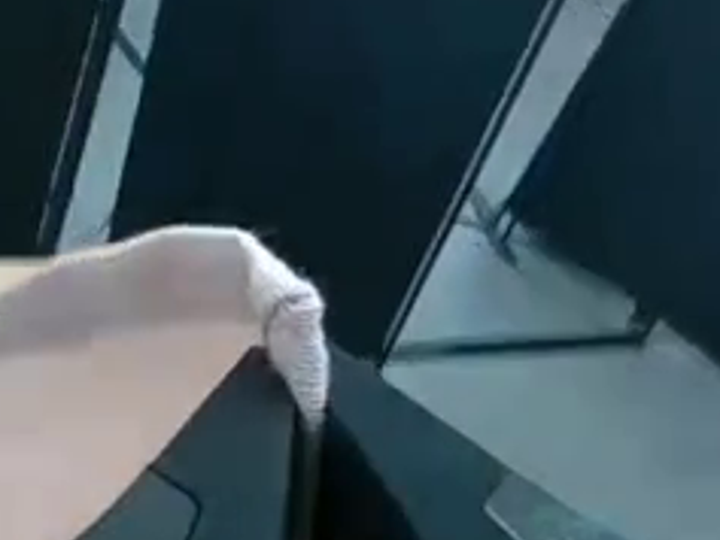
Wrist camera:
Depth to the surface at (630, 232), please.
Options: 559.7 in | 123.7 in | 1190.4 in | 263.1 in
123.7 in
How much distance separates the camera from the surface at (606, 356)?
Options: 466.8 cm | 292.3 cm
292.3 cm
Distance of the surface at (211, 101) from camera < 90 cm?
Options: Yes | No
No
